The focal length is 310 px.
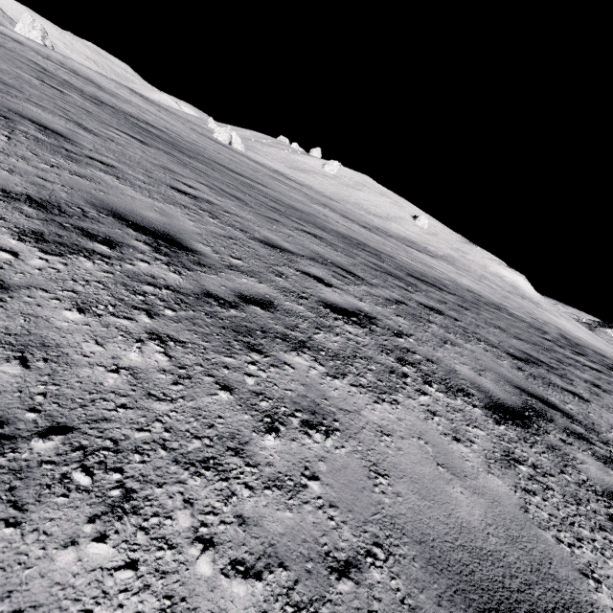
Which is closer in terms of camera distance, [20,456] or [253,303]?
[20,456]

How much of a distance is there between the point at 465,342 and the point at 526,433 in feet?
8.98

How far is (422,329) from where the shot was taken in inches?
197

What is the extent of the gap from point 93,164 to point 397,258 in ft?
48.8

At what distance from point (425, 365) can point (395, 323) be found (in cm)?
111

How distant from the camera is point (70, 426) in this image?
1.12 meters

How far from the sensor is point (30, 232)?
2.13m

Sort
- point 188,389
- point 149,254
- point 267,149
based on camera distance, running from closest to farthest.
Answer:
1. point 188,389
2. point 149,254
3. point 267,149

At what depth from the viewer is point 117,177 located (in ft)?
14.9

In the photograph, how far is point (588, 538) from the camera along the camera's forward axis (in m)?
2.03

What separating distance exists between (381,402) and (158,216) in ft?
11.1

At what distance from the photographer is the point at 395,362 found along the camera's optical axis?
3199 millimetres

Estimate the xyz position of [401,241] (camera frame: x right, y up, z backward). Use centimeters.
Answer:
(1166, 791, -3750)

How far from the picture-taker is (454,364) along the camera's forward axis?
4125mm

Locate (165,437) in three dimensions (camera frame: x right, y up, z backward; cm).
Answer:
(-58, -54, -126)

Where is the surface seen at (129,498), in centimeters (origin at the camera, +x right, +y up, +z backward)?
(-58, -63, -101)

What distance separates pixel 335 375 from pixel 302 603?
1.47 meters

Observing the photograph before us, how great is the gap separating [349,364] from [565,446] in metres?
2.73

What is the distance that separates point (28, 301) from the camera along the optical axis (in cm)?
156

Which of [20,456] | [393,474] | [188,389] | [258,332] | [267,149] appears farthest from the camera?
[267,149]

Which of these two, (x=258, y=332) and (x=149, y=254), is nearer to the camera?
(x=258, y=332)

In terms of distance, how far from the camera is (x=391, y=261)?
44.9 feet

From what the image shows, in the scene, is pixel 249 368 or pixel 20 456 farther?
pixel 249 368
